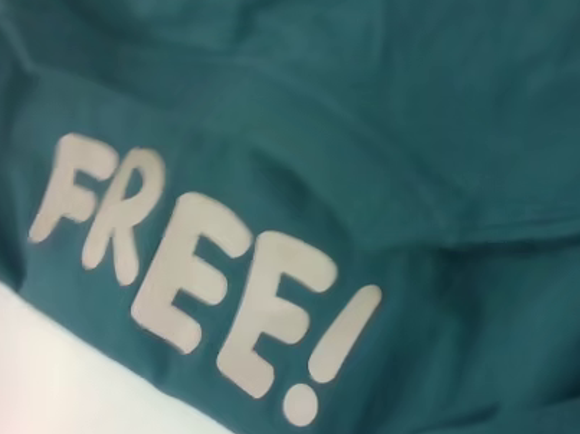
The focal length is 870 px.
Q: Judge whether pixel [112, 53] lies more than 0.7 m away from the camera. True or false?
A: false
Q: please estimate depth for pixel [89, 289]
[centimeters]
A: 35.8
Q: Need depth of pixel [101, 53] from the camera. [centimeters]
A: 37.4
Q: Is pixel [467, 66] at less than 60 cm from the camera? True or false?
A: true
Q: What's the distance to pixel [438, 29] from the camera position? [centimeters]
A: 28.4
